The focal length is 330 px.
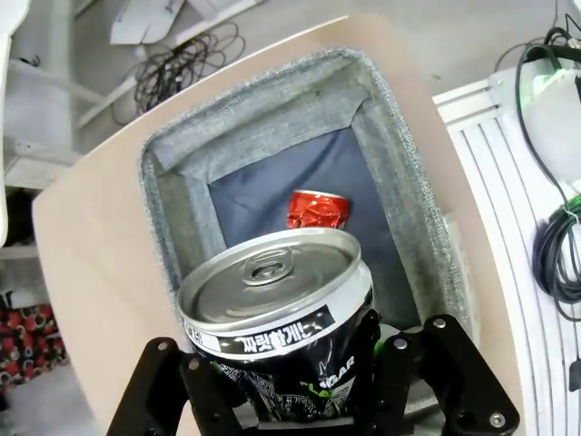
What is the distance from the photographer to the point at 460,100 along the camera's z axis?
0.408 meters

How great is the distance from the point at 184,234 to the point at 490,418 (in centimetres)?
29.2

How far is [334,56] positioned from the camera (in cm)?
23.8

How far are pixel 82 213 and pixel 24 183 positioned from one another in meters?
1.460

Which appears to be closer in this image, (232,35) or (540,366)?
(540,366)

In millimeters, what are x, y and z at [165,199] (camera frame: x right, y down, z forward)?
(-119, -22, 293)

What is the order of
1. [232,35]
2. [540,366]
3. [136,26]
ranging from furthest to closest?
1. [136,26]
2. [232,35]
3. [540,366]

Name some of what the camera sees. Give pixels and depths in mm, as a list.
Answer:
- black can [277,341]: 92 mm
- wrinkled red can [318,209]: 268 mm
- basket [173,194]: 306 mm

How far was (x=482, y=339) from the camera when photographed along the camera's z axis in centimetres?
27.3

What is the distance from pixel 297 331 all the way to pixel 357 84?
236mm

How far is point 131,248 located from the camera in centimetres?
37.4

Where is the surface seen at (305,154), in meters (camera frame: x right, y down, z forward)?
(0.012, -0.065, 0.314)

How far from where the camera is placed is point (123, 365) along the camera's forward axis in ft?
1.235

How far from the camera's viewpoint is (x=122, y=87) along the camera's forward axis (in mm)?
1482

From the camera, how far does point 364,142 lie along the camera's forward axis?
0.976 feet

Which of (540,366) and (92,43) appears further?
(92,43)

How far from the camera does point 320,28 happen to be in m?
0.319
